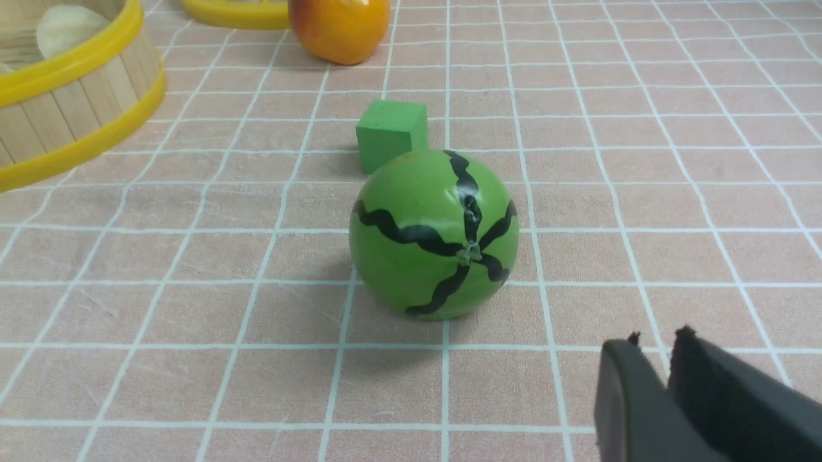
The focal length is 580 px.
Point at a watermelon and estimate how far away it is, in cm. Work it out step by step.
Position in the image: (435, 222)
Edges: (349, 234), (518, 234)
Size in pixels = 518 - 349 = 169 px
Actual size ≈ 7.2 cm
Depth = focal length × actual size / size in pixels = 580 × 7.2 / 169 = 24.7 cm
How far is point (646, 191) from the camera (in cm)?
34.1
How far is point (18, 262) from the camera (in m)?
0.32
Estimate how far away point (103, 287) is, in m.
0.30
